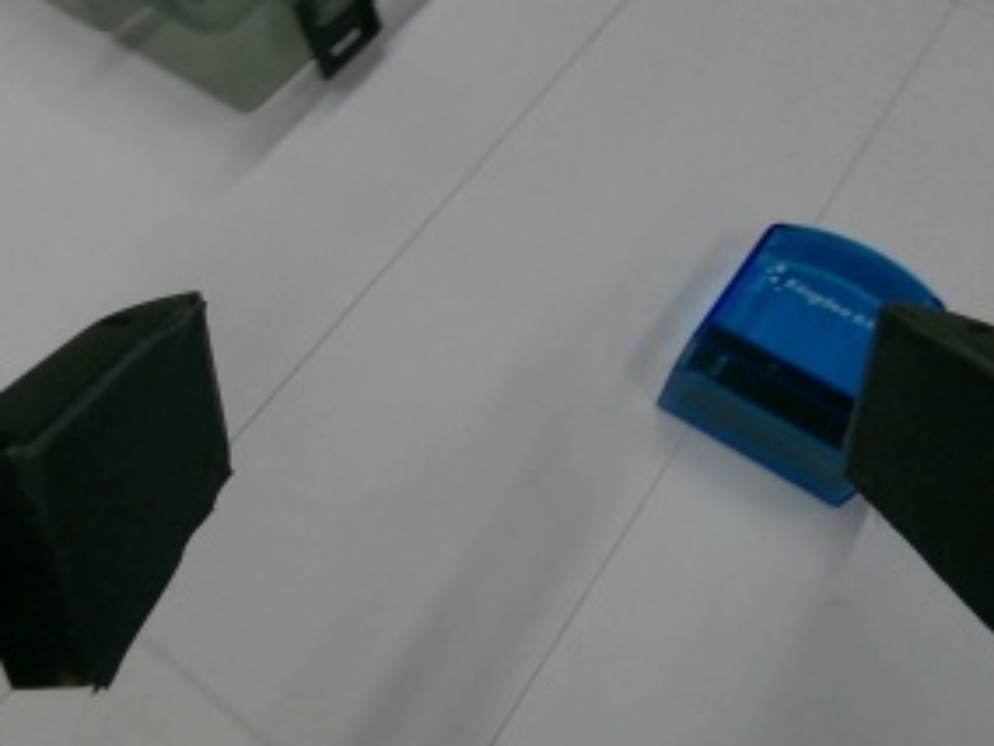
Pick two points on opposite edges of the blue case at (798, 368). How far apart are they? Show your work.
Actual size ≈ 6.1 cm
Edges: (747, 458), (867, 248)
Apparent size = √((867 - 747)² + (458 - 248)²) = 242 px
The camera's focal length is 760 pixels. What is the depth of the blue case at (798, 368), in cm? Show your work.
Depth = focal length × actual size / apparent size = 760 × 6.1 / 242 = 19.2 cm
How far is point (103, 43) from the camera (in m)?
0.25
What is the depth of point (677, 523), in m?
0.18
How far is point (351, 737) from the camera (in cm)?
16.3
